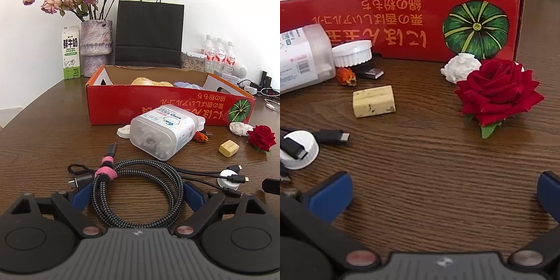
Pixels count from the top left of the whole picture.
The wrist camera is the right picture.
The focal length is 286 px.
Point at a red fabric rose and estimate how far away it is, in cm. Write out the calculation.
Location: (499, 91)
Opposite edges: (461, 103), (532, 75)
Size in the image = sqrt((532 - 461)^2 + (103 - 75)^2) = 76 px
True size ≈ 5.4 cm
Distance = focal length * true size / size in the image = 286 * 5.4 / 76 = 20.3 cm
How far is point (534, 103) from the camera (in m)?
0.189
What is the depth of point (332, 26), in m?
0.269
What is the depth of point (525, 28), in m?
0.356
